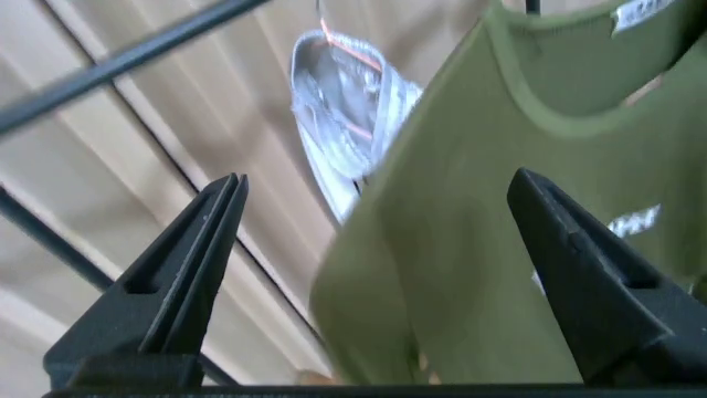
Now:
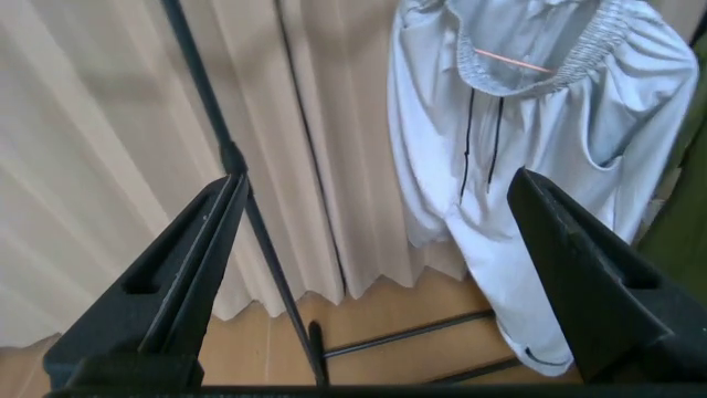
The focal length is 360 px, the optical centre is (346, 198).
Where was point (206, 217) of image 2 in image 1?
on the gripper
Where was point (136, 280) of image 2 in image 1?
on the gripper
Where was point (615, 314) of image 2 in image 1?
on the gripper
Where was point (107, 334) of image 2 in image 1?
on the gripper
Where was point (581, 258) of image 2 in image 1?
on the gripper
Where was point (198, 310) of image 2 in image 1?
on the gripper
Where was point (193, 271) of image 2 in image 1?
on the gripper
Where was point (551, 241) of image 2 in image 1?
on the gripper
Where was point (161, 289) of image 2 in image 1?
on the gripper
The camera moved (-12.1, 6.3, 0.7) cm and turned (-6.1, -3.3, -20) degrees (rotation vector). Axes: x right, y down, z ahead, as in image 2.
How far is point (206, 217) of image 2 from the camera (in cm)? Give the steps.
Same point in image 1: it moves with the camera, so can't triangulate
Estimated depth ≈ 12.4 cm
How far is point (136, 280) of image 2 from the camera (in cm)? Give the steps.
Same point in image 1: it moves with the camera, so can't triangulate
Estimated depth ≈ 9.8 cm
